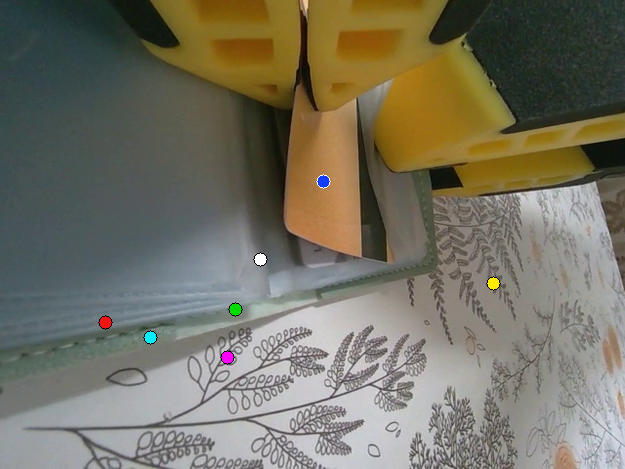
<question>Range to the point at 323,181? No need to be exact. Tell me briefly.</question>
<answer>Estimated at 92 mm.</answer>
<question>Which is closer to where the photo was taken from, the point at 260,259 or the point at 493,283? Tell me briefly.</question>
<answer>The point at 260,259, I think.</answer>
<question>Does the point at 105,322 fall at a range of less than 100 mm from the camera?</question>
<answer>Yes</answer>
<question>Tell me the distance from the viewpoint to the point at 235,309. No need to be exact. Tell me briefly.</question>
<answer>Roughly 83 mm.</answer>
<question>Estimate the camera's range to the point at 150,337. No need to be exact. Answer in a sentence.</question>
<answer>The depth is 69 mm.</answer>
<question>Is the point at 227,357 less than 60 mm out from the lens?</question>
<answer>No</answer>
